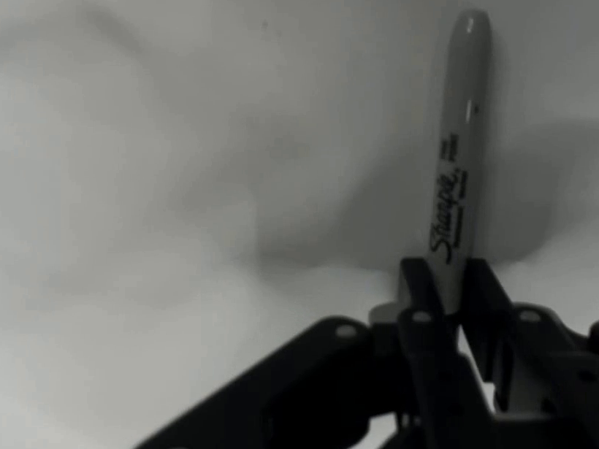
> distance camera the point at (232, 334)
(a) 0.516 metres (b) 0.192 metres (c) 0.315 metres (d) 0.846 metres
b
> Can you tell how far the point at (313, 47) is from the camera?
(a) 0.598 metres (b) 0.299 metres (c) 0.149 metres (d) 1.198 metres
c
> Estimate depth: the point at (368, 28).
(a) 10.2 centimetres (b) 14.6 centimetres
b
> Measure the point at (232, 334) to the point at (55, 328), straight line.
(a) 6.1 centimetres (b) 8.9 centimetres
a
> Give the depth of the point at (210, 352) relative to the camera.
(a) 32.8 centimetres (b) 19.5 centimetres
b
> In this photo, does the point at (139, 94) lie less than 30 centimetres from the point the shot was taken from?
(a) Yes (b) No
a
